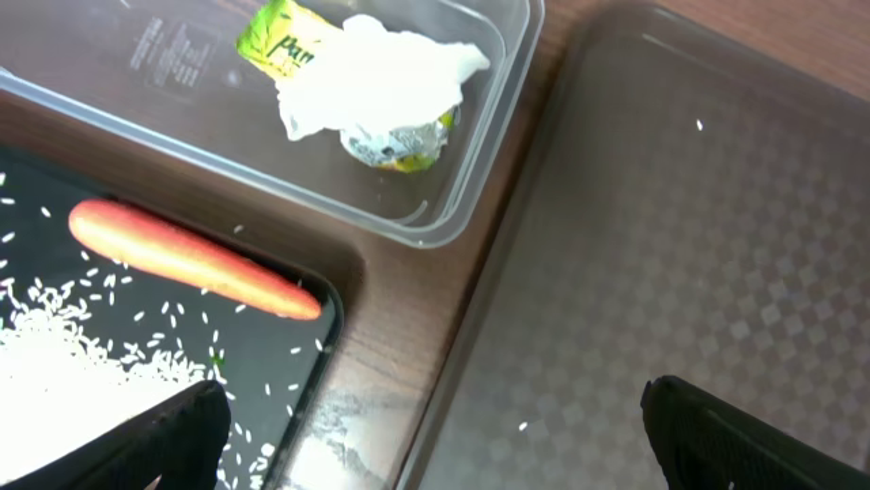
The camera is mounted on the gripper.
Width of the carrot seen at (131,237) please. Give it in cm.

In reality, the carrot seen at (131,237) is 2.6 centimetres wide.

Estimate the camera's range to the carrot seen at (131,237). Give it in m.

In camera coordinates, the carrot seen at (131,237) has a depth of 0.229 metres.

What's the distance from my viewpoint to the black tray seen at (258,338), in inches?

In camera coordinates, the black tray seen at (258,338) has a depth of 10.1 inches.

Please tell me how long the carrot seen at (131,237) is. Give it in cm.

The length of the carrot seen at (131,237) is about 13.7 centimetres.

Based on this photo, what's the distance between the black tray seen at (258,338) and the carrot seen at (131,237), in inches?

The straight-line distance between the black tray seen at (258,338) and the carrot seen at (131,237) is 3.4 inches.

